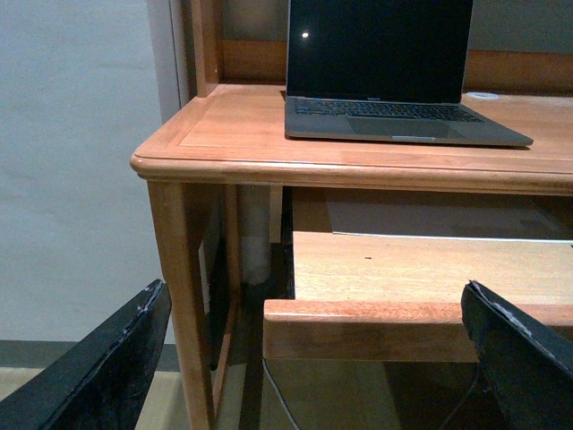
Prompt: Distance, point 187,38 to point 339,310? Measure in mm. Return JSON.
Response: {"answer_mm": 570}

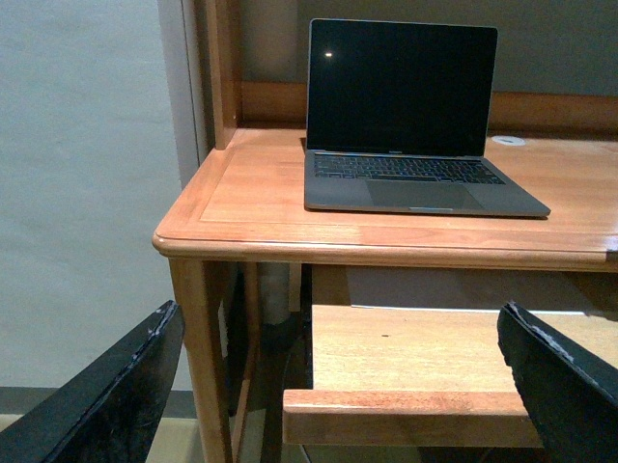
Prompt: Distance, point 291,188 to point 20,37? Measure in mm. Return JSON.
Response: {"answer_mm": 449}

